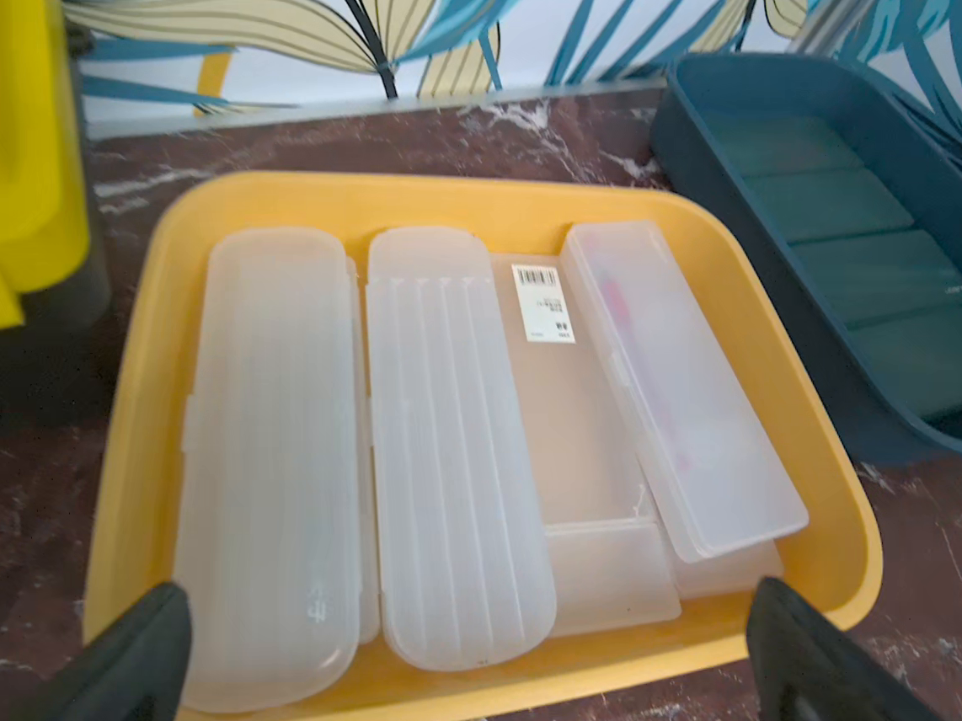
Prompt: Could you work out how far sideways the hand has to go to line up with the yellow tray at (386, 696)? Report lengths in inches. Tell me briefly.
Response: Roughly 1.2 inches to the left for the yellow tray.

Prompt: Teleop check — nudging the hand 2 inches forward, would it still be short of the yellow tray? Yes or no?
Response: yes

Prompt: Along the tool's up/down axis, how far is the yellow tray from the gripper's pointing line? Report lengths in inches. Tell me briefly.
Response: 5.6 inches down.

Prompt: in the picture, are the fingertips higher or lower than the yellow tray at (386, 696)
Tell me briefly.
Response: In the picture, the fingertips appear higher than the yellow tray at (386, 696).

